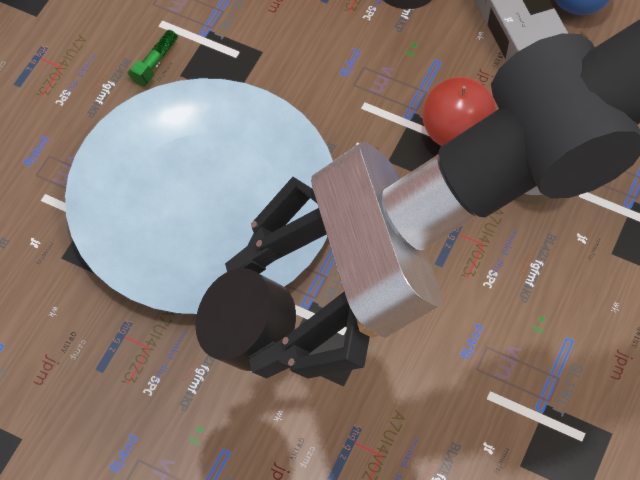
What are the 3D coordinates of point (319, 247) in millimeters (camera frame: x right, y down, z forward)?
(0, 6, 1035)

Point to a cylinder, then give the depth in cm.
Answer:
(243, 316), 81.0 cm

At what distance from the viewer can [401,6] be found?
1.164 metres

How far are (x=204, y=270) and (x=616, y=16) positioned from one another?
1.418 ft

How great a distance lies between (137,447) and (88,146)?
0.841 ft

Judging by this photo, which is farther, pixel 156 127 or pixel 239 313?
pixel 156 127

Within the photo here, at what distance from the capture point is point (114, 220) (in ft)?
3.464

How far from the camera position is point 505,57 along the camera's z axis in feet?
3.738

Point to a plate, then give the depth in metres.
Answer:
(187, 187), 1.075 metres

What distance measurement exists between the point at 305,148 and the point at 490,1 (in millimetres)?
209

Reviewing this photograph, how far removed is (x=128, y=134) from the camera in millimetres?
1090

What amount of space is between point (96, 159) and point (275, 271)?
0.584 ft

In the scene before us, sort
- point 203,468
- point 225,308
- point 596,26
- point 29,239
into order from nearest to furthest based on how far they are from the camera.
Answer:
point 225,308 < point 203,468 < point 29,239 < point 596,26

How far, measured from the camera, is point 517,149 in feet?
2.378

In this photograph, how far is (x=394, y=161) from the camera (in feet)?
3.585

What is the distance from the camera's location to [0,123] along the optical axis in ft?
3.635

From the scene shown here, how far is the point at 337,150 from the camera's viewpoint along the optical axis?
3.600 ft

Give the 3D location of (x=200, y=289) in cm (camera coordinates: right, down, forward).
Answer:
(-9.2, 3.8, 102.3)

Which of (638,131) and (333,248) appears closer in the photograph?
(638,131)
